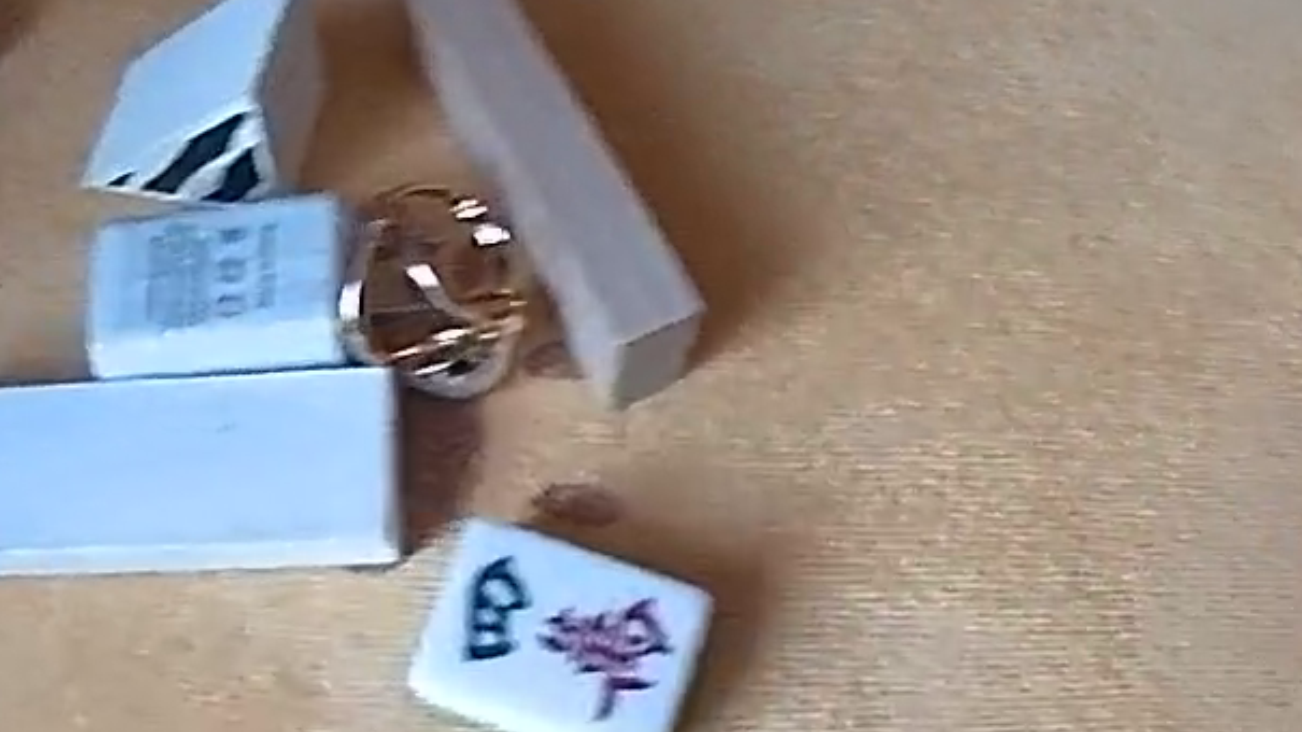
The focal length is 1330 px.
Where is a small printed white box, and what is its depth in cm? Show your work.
Pixel: (575, 653)
Edge pixels: (435, 604), (687, 690)
Size in the image = √((687 - 435)² + (690 - 604)²) = 266 px
Real size ≈ 4.0 cm
Depth = focal length × real size / size in the image = 1330 × 4.0 / 266 = 20.0 cm
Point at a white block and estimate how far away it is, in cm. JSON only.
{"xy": [156, 468], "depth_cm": 20.7}
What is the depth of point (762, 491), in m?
0.226
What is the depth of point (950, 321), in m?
0.238
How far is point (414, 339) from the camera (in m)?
0.213
